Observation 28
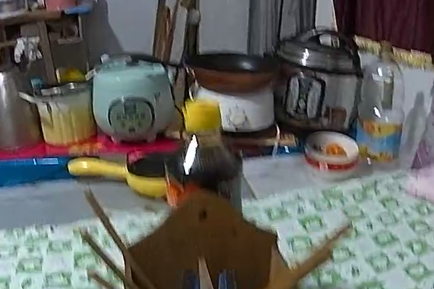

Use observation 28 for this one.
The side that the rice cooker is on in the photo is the left.
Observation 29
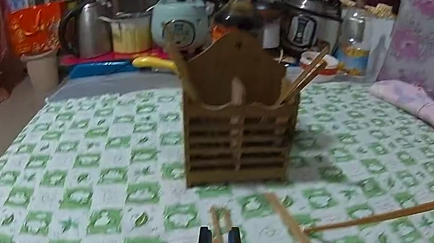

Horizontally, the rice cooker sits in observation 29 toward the right.
